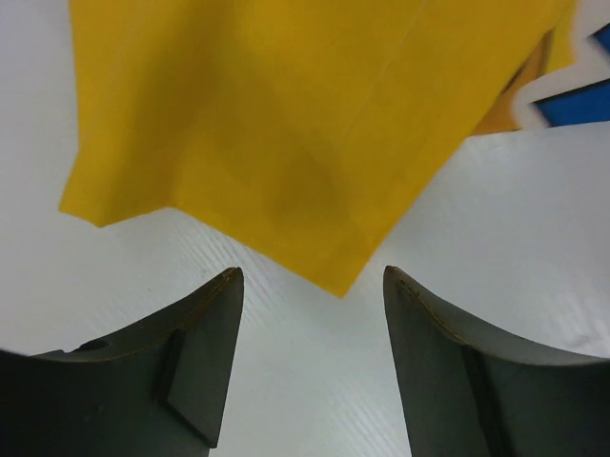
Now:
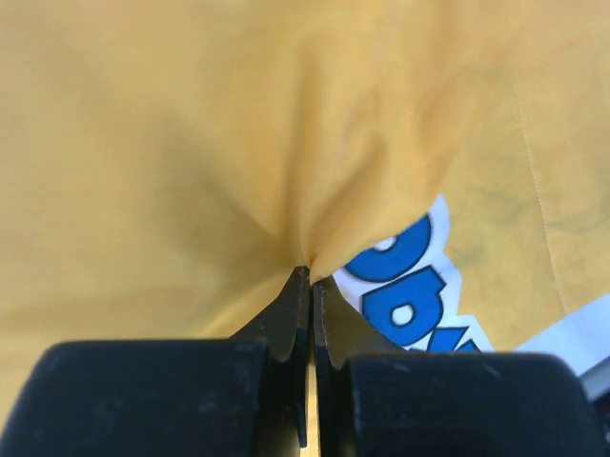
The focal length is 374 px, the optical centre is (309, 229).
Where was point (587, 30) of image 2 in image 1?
out of view
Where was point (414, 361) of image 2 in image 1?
on the gripper
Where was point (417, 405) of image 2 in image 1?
on the gripper
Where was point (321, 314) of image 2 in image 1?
on the gripper
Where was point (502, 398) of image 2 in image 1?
on the gripper
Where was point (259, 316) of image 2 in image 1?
on the gripper
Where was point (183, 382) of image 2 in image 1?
on the gripper
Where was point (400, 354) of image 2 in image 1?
on the gripper
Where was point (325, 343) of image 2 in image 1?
on the gripper
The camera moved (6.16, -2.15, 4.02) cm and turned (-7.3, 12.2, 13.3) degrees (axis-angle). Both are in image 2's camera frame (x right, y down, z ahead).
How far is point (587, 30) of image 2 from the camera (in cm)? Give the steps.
In image 1: out of view, so can't triangulate
Depth ≈ 13.6 cm
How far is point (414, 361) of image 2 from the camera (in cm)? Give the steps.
In image 1: it moves with the camera, so can't triangulate
Depth ≈ 3.3 cm
